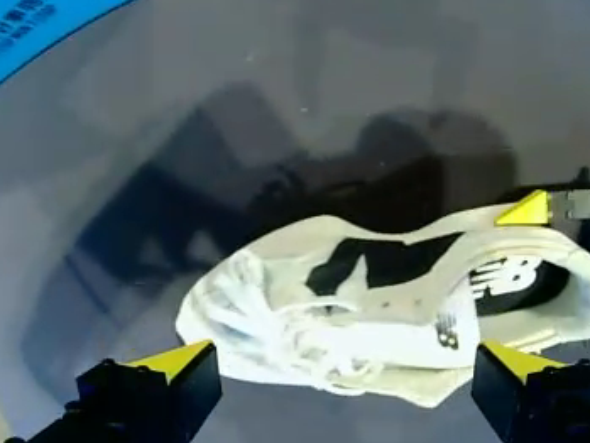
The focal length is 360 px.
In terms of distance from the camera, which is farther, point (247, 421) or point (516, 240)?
point (247, 421)

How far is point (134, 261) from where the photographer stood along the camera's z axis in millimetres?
306

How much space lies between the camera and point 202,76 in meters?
0.267

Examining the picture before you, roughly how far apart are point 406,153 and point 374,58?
75 mm

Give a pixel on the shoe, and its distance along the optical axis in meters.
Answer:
(387, 306), 0.169 meters

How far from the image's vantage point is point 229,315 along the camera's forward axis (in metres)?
0.221

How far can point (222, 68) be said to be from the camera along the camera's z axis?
0.263 m

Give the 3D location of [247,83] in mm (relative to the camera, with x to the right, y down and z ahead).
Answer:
(-39, -106, 261)

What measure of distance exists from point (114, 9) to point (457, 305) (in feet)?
1.232

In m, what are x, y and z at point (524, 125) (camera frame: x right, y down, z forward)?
(0.174, -0.074, 0.225)

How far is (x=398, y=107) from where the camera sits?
0.243 metres

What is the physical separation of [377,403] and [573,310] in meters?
0.191

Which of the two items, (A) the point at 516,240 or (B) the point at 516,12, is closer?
(A) the point at 516,240

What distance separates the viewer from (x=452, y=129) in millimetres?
238

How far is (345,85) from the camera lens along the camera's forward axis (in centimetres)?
24.8

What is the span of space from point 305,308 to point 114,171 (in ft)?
0.717

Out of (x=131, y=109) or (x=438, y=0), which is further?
(x=131, y=109)

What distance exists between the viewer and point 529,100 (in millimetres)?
221
